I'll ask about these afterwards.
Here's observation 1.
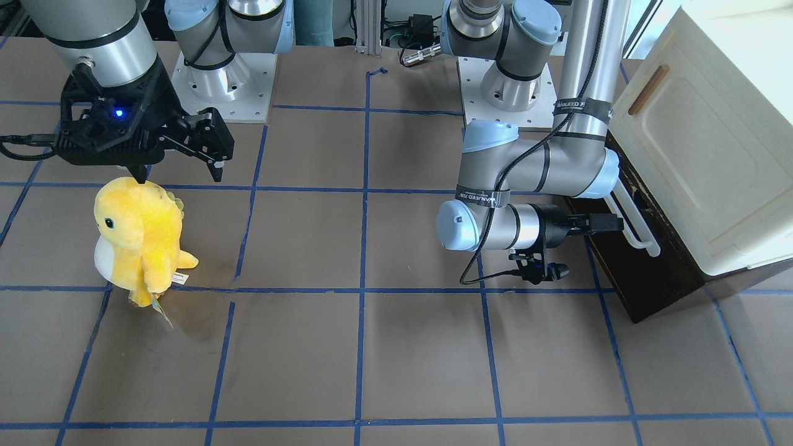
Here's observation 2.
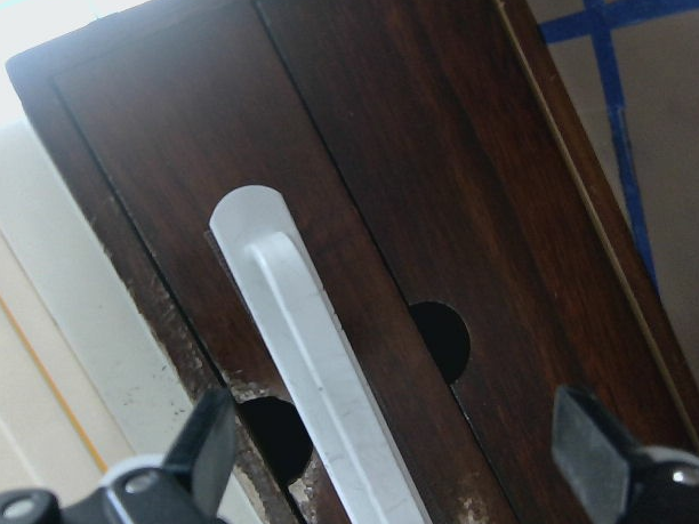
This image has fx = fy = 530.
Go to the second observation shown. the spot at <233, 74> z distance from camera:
20.6 cm.
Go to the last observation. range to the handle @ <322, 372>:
18.0 cm.
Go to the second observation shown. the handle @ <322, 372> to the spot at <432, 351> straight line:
6.6 cm.
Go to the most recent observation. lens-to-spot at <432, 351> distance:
22.9 cm.
